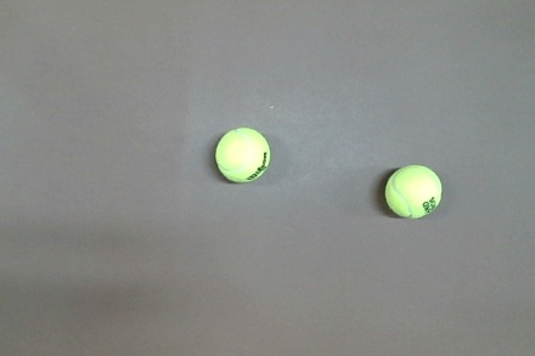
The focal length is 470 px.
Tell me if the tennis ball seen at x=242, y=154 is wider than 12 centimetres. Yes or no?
No.

